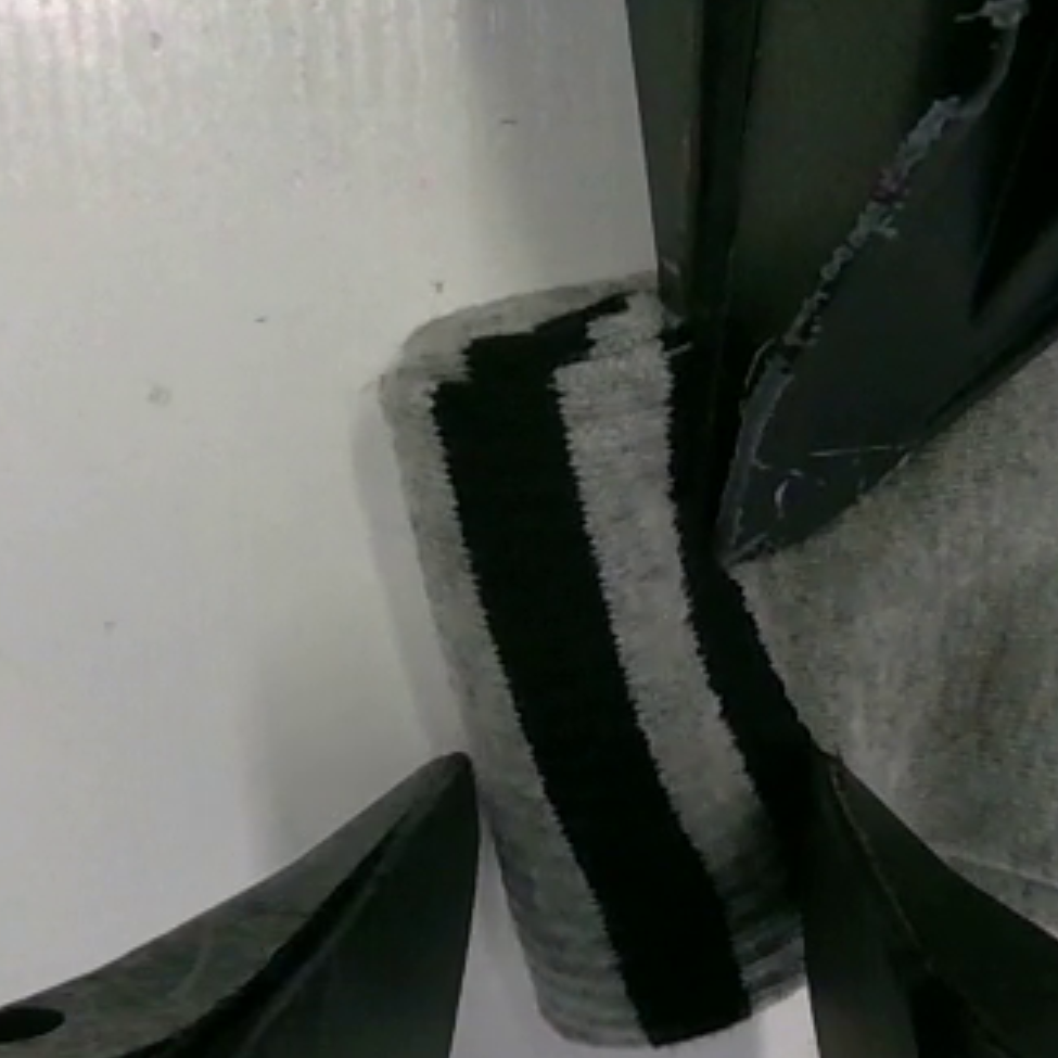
Am I right that the dark-striped cuff is wider than 2 centimeters? Reply YES or NO.
Answer: YES.
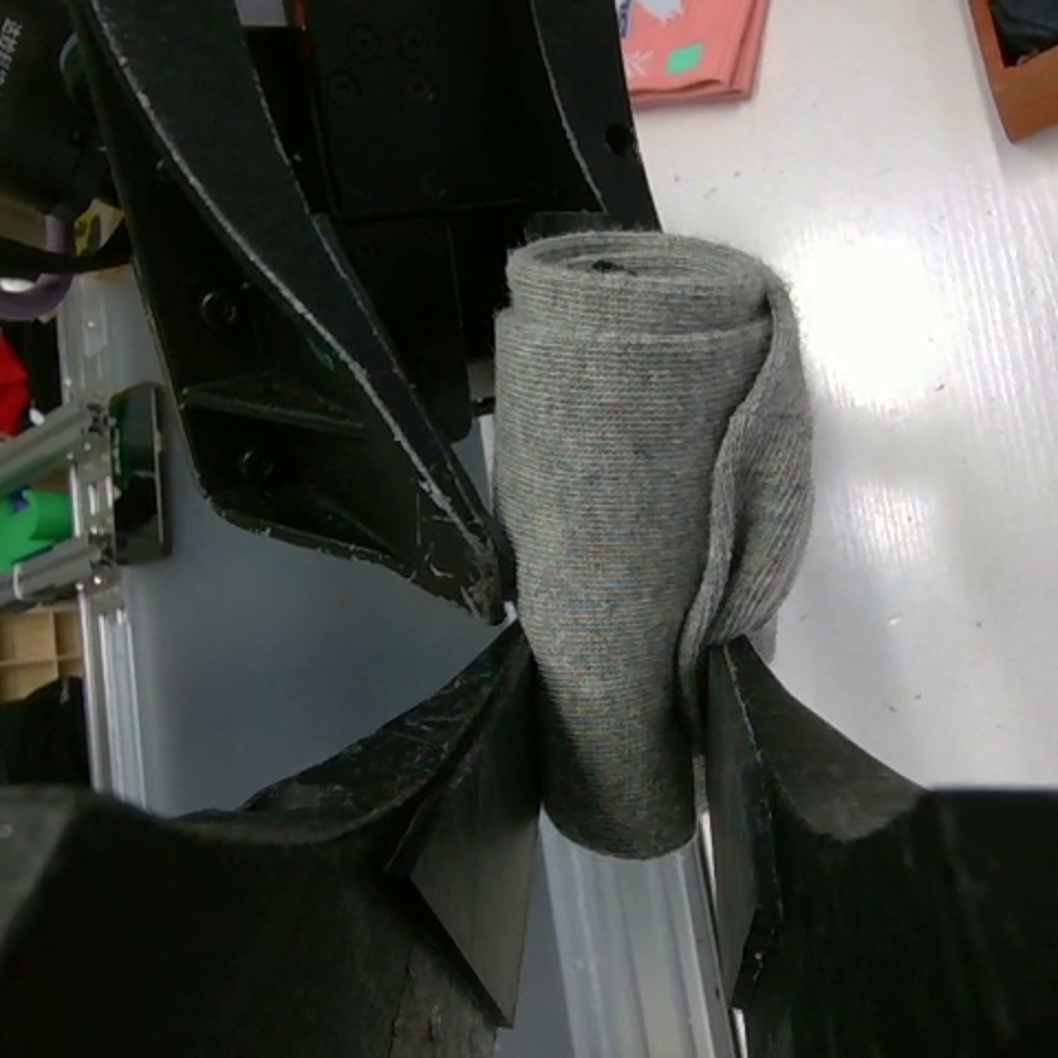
Am I right that the grey knitted ankle sock is wider than 8.5 centimeters? Reply YES or NO.
Answer: NO.
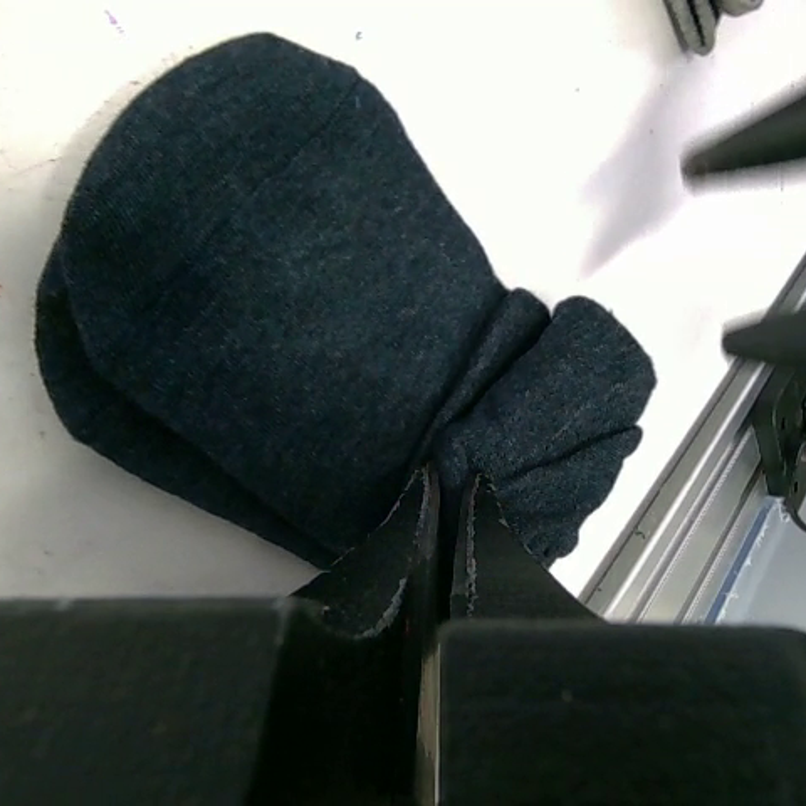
Am I right that the dark navy sock is wider than 3 centimeters? Reply YES or NO.
Answer: YES.
